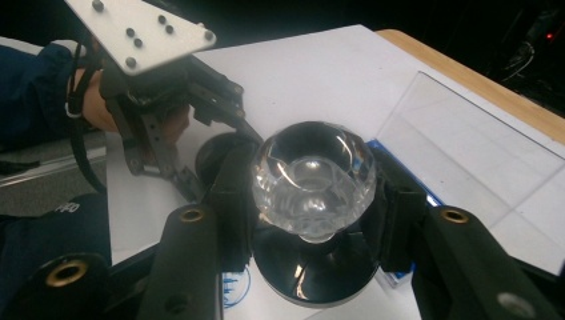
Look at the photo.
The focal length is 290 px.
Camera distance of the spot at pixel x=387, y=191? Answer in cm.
I'd estimate 7.9 centimetres.

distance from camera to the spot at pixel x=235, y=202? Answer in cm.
Somewhere near 7.5 centimetres.

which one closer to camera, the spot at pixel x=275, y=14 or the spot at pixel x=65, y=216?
Closer: the spot at pixel x=65, y=216

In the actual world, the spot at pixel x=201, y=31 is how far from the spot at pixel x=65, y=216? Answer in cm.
Approximately 24.9 centimetres.

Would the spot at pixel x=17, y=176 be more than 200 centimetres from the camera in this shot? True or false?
False

